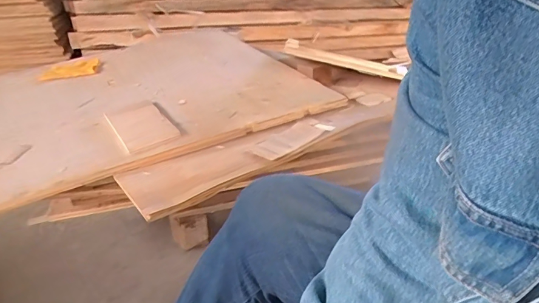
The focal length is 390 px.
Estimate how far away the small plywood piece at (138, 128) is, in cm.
103.3
